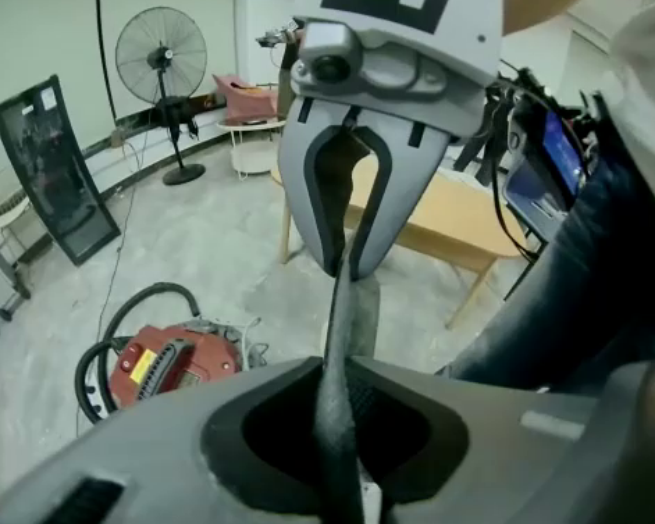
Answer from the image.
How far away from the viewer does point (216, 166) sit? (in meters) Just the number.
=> 1.845
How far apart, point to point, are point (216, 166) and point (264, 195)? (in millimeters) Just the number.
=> 874
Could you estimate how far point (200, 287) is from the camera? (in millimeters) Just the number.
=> 904
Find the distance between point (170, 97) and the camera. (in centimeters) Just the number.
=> 154.9
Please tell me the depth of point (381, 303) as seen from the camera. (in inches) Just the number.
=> 36.6
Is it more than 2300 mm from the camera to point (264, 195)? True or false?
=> false
